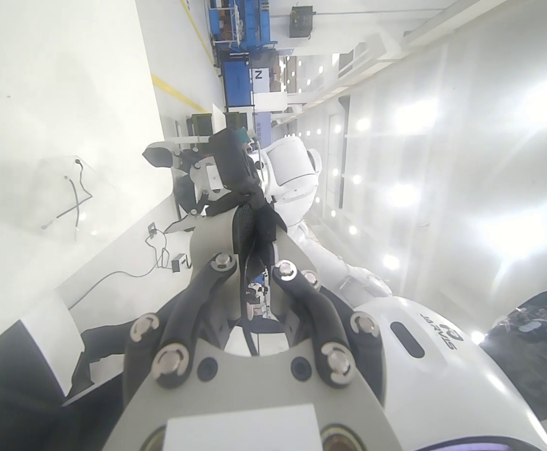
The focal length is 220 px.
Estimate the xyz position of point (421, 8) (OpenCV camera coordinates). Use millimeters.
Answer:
(2752, -4087, 4047)

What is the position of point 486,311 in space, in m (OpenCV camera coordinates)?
(3.288, 1.326, 3.709)

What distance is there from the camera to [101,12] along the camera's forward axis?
0.371 metres

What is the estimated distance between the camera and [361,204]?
574.5 centimetres

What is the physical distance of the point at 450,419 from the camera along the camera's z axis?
31.8 centimetres

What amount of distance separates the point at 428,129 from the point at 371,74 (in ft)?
7.157

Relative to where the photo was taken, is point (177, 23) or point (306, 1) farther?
point (306, 1)

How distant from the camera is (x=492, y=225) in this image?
11.685 feet

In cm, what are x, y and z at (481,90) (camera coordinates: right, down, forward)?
(322.2, -212.3, 351.0)

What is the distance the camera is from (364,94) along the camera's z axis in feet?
17.618

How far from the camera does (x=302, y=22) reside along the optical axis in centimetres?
455.3

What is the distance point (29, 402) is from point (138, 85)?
784mm

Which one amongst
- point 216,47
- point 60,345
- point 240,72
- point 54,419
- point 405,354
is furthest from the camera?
point 240,72

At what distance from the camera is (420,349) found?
39.0 centimetres

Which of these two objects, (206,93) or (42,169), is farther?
(206,93)

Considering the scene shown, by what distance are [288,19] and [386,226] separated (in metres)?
5.167

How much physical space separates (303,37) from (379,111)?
2451mm

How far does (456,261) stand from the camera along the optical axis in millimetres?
3995

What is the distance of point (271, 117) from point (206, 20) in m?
2.563

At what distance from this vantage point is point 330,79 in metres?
5.929

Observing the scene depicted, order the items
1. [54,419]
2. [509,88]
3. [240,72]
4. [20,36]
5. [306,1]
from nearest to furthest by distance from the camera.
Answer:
[20,36] < [54,419] < [509,88] < [306,1] < [240,72]

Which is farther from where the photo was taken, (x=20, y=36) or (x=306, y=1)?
(x=306, y=1)

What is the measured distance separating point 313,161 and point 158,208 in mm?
1992
